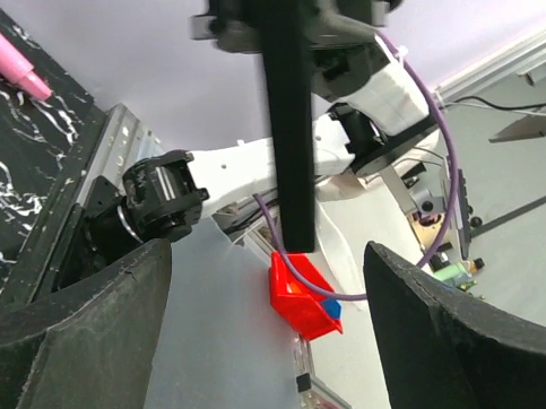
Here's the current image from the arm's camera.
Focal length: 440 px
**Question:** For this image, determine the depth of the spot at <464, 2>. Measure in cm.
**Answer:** ~66.0 cm

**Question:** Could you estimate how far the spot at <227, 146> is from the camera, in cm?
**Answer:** ~80.7 cm

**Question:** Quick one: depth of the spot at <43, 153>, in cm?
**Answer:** ~51.6 cm

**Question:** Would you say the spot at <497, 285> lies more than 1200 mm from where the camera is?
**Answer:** yes

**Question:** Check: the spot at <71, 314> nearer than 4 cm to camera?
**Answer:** no

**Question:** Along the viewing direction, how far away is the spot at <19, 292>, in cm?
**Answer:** ~40.3 cm

